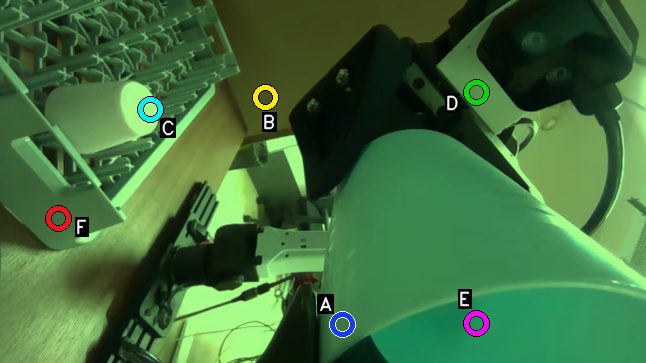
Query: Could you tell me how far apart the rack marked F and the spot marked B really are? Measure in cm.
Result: ~64.0 cm
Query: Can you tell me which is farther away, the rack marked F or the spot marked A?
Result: the rack marked F
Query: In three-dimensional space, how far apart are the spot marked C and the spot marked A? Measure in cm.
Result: ~37.5 cm
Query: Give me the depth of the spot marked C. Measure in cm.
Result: ~36.9 cm
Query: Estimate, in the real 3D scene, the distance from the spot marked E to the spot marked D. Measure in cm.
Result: ~11.7 cm
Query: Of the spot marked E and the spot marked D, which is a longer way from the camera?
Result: the spot marked D
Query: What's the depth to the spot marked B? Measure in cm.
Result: ~90.7 cm
